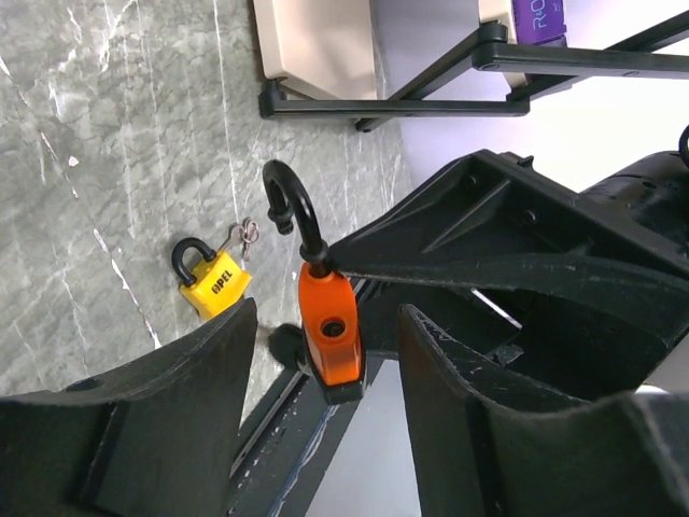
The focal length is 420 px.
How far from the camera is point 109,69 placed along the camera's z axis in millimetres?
276

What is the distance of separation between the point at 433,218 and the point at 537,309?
2.59 inches

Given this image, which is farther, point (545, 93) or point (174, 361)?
point (545, 93)

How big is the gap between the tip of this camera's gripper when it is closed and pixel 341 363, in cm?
1.9

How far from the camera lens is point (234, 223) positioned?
1.238 ft

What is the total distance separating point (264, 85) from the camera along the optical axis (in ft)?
1.34

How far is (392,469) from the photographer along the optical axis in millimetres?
681

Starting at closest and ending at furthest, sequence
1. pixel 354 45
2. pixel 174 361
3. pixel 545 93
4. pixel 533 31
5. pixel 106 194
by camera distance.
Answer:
1. pixel 174 361
2. pixel 106 194
3. pixel 533 31
4. pixel 545 93
5. pixel 354 45

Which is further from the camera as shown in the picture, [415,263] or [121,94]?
[121,94]

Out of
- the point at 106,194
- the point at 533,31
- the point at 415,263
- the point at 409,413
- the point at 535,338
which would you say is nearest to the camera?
the point at 409,413

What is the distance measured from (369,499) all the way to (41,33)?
0.63 metres

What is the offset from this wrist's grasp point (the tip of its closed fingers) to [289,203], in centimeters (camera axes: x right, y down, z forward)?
(-1.4, -3.9, 0.3)

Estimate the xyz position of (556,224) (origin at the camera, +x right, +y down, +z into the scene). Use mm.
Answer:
(80, -14, 157)

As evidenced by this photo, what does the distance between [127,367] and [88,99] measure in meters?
0.24

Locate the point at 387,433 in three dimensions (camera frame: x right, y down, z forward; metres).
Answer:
(0.070, 0.273, 0.665)

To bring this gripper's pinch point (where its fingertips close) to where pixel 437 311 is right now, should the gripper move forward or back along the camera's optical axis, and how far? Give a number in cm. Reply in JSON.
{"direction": "forward", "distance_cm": 5.1}

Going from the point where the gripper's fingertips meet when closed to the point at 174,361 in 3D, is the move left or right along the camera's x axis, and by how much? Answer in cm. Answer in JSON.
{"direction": "left", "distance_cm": 3.0}

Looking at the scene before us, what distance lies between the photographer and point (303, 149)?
47.7 centimetres

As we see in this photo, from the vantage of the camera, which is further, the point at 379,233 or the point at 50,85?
the point at 50,85

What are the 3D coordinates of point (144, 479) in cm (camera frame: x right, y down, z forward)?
(-3.3, 3.6, 6.9)

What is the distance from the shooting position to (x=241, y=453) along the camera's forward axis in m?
0.39

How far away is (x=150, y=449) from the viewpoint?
69mm

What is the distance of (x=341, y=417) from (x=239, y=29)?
17.59 inches

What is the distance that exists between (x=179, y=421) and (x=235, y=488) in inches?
13.53

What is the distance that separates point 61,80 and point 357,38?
389 mm

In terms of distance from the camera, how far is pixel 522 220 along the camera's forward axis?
0.548 feet

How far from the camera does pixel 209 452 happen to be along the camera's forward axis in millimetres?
99
